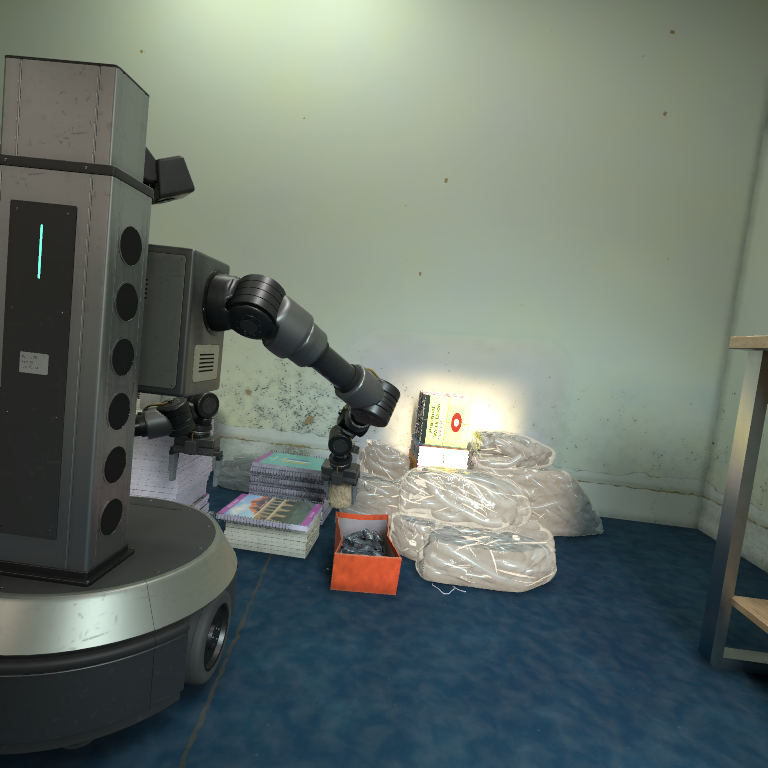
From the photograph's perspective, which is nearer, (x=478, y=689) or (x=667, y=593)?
(x=478, y=689)

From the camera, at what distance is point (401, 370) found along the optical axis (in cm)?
232.5

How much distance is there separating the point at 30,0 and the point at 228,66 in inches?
38.79

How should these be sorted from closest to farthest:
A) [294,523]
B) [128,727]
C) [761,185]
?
1. [128,727]
2. [294,523]
3. [761,185]

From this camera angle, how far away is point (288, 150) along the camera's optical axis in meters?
2.281

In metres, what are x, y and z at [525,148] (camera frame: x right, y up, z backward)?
(0.637, 1.060, -2.223)

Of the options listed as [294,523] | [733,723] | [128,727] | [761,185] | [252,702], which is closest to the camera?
[128,727]

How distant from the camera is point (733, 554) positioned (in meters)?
1.173

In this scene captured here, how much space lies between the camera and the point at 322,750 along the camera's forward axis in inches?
32.56

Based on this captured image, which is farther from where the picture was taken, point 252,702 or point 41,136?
point 252,702

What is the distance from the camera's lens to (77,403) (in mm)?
768

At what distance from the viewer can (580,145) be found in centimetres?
221.0

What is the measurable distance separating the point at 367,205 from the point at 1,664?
205.2 cm

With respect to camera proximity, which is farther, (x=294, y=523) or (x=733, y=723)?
(x=294, y=523)

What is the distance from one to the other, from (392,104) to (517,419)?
1552 millimetres

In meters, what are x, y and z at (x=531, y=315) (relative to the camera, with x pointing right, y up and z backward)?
(0.679, 0.316, -2.275)

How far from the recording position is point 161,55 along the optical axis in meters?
2.282

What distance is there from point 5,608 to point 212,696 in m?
0.397

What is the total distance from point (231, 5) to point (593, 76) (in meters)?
1.663

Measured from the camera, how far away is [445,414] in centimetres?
205.8

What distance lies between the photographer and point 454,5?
86.48 inches

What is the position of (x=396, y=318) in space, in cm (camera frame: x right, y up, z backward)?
(5.8, 30.6, -230.9)

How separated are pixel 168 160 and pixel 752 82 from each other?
8.237 feet
